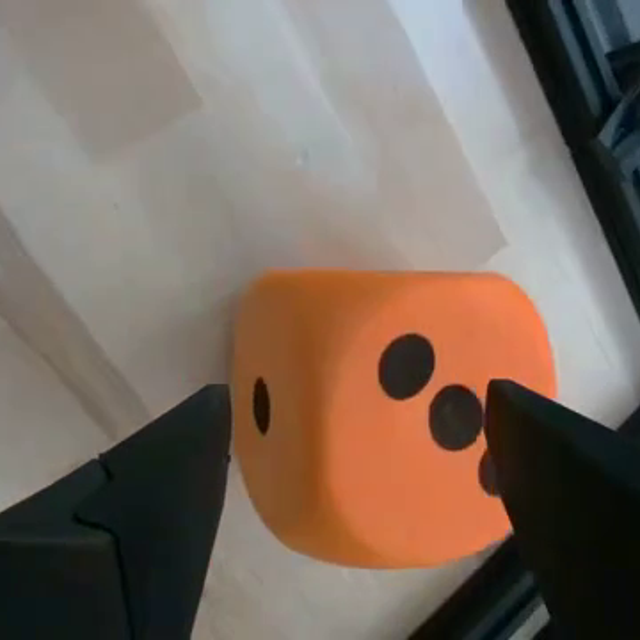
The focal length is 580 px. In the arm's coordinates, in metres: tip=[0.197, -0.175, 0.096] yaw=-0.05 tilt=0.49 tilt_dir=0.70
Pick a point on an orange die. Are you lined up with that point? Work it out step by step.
Orange die: pixel (374, 352)
Going straight down, the gripper lands at: (299, 384)
Error right in the image ≈ 0.016 m
Error up in the image ≈ 0.009 m
Image right, in the arm's axes = (cos(yaw), sin(yaw)) = (cos(-0.05), sin(-0.05)) = (0.999, -0.050)
Image up, in the arm's axes = (-sin(yaw), cos(yaw)) = (0.050, 0.999)
Move = error right * image right + error up * image up = 0.016 * (0.999, -0.050) + 0.009 * (0.050, 0.999) = (0.016, 0.008) m
New position = tip + move = (0.197, -0.175) + (0.016, 0.008) = (0.213, -0.167) m
Distance to move = sqrt(0.016^2 + 0.008^2) = 0.018 m
Lined up (within 0.02 m)? 0.018 < 0.02, so yes
